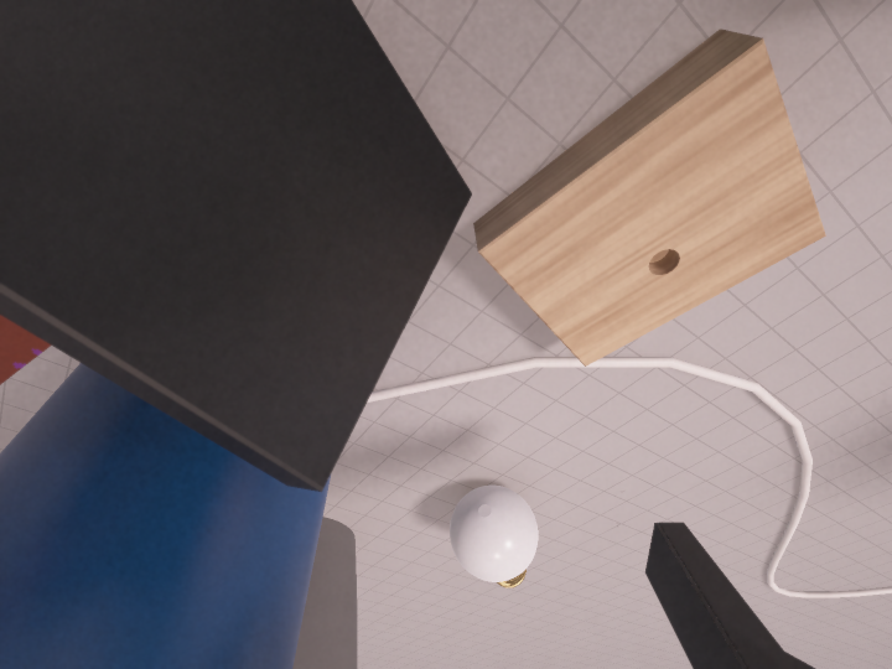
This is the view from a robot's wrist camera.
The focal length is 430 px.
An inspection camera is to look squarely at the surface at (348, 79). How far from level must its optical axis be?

Around 25 deg

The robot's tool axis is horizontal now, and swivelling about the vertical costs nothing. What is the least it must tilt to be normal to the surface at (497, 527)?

Around 20 deg

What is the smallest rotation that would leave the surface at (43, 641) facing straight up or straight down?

Around 90 deg

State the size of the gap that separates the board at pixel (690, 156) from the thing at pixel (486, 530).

Around 2.9in

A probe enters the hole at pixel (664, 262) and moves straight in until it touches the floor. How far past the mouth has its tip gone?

Around 0.2in

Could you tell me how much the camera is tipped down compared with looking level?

Around 50 deg

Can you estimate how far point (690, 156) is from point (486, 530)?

Around 5.3in

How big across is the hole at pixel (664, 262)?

Around 0.3in

